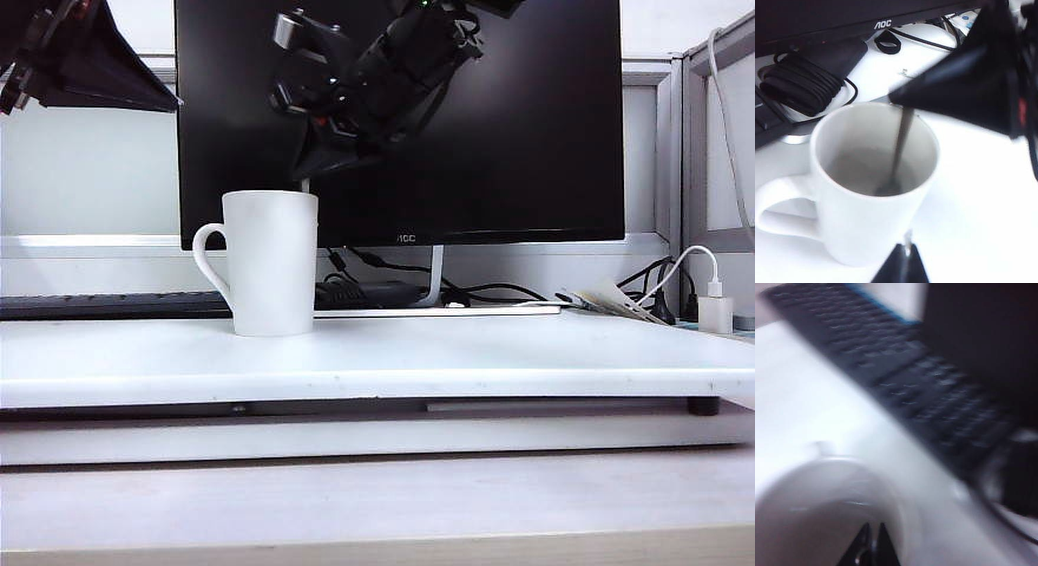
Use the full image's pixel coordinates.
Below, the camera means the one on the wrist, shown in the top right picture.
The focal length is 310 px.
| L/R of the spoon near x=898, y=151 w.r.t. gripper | left |
